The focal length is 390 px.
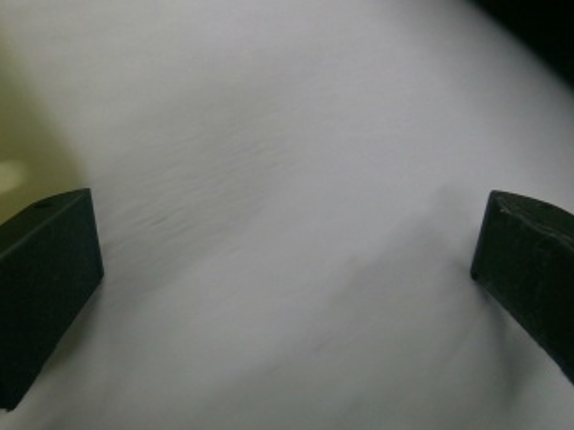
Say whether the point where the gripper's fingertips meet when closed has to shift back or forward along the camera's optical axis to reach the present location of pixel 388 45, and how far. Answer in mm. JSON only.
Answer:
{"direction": "forward", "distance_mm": 20}

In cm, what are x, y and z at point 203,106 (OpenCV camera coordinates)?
(-2.6, -3.3, 11.8)

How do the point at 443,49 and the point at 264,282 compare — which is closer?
the point at 264,282

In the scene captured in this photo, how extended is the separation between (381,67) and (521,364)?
0.304 feet

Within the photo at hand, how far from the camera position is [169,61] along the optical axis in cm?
12.4

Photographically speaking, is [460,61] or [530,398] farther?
[460,61]

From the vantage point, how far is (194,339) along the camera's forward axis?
0.298ft

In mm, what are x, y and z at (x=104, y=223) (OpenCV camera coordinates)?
(-49, 2, 101)

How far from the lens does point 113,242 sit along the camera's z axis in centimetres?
9.9

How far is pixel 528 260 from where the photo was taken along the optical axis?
7.4 cm

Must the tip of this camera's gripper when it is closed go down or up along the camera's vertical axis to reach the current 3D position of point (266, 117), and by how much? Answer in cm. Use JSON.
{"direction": "up", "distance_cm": 3.2}

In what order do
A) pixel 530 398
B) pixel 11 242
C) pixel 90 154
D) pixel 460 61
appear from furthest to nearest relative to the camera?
pixel 460 61
pixel 90 154
pixel 530 398
pixel 11 242

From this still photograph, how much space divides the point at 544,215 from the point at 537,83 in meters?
0.076

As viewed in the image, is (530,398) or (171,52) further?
(171,52)

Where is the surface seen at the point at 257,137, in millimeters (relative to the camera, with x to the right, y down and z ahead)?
(-9, -23, 115)

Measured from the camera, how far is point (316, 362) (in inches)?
3.57

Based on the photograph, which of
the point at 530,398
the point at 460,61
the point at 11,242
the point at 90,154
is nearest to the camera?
the point at 11,242

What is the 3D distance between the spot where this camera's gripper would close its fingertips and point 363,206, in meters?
0.019

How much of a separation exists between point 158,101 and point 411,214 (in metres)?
0.082

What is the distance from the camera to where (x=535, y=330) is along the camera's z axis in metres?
0.073

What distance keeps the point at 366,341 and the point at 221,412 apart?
3.7cm

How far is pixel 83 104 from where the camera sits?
11.6cm

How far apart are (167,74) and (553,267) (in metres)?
0.113

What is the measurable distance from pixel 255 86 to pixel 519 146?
81 millimetres

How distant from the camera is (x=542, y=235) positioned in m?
0.070

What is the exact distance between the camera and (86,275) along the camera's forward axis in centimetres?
7.9

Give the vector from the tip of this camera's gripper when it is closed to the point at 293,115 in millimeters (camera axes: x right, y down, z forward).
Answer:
(-1, -32, 6)
